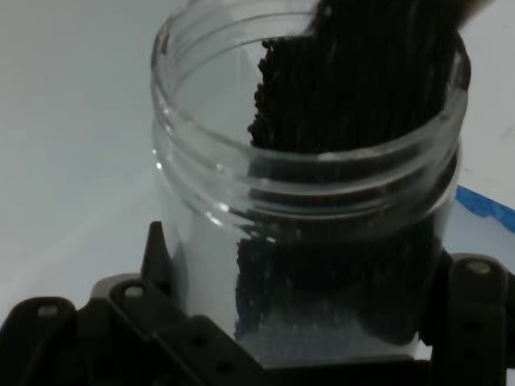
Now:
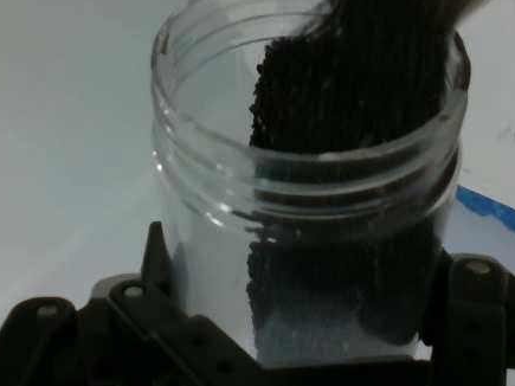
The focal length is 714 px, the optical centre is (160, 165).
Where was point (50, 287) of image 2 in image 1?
[48, 285]
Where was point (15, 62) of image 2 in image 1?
[17, 57]
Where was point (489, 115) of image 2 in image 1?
[491, 115]
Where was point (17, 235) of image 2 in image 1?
[17, 230]
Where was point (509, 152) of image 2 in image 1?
[511, 152]
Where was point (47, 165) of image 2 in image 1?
[48, 161]
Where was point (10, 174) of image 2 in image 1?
[10, 170]
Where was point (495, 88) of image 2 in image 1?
[497, 88]
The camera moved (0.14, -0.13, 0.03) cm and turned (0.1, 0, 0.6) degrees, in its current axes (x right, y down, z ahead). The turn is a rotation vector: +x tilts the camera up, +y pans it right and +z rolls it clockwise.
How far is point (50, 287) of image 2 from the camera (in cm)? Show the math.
Same point in image 1: (48, 285)
Lens distortion: small
Corrected for the turn = (48, 285) rotated by (-0.1, 0, -0.6) degrees = (49, 287)
Disparity in x = 49 − 50 = -1 px, too small to triangulate
Depth by eye ≈ 95.1 cm
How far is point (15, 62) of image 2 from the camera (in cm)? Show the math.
Same point in image 1: (17, 57)
Lens distortion: small
Corrected for the turn = (17, 57) rotated by (-0.1, 0, -0.6) degrees = (16, 60)
Disparity in y = 60 − 62 = -2 px, too small to triangulate
Depth by eye ≈ 82.3 cm
